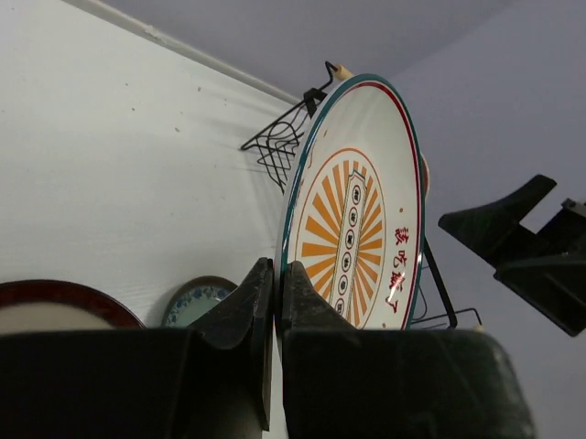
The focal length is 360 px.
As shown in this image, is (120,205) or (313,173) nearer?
(313,173)

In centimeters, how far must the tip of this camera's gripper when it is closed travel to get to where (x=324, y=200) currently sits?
4.5

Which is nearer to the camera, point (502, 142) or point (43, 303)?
point (43, 303)

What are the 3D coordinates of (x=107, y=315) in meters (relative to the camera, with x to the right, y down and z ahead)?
(-0.164, 0.079, 0.311)

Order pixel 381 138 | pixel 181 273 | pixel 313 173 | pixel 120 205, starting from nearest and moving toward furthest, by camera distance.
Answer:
pixel 313 173 < pixel 381 138 < pixel 120 205 < pixel 181 273

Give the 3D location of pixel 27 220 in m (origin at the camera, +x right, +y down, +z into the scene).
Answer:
(-0.226, -0.003, 0.298)

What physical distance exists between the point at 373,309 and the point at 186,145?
0.35 meters

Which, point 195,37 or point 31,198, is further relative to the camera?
point 195,37

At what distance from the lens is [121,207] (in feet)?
1.23

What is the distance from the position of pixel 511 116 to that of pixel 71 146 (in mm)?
807

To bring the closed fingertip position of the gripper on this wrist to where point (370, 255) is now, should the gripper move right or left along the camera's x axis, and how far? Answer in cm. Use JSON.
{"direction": "right", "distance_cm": 5.4}

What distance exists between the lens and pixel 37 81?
0.35 meters

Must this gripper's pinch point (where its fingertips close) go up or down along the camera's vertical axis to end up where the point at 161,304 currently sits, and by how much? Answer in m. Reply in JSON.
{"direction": "down", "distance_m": 0.066}

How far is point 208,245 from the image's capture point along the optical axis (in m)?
0.45

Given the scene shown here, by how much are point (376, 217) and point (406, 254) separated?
0.179ft

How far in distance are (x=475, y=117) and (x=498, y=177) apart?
0.14 meters

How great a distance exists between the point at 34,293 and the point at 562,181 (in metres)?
0.86

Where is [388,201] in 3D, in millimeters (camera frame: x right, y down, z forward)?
(60, -15, 233)

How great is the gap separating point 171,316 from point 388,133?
0.934 feet

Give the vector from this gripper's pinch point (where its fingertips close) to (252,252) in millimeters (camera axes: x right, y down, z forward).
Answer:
(-57, 24, 367)

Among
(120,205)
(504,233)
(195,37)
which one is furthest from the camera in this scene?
(195,37)

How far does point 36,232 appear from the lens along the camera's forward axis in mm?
300

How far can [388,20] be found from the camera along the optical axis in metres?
0.69

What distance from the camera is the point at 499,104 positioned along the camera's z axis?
768 mm

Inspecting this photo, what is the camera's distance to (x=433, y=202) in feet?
2.78

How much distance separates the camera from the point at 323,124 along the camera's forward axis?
15.2cm

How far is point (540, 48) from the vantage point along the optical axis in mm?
725
